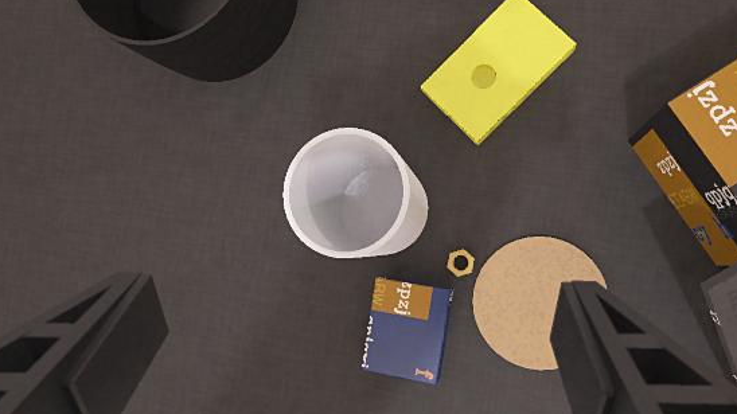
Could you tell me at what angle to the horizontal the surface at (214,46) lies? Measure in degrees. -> 89
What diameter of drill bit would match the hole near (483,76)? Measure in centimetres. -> 1.7
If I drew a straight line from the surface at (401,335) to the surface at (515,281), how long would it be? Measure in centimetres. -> 8.2
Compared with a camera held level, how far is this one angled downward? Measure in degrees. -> 74
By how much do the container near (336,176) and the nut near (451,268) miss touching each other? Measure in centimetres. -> 2.5
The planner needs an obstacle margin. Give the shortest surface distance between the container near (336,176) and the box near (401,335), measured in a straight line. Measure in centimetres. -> 1.4
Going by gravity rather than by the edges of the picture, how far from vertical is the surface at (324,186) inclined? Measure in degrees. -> 2
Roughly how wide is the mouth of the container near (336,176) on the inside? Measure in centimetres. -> 6.3
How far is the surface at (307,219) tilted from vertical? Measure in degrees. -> 2
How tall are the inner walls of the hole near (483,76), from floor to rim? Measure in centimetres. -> 0.7
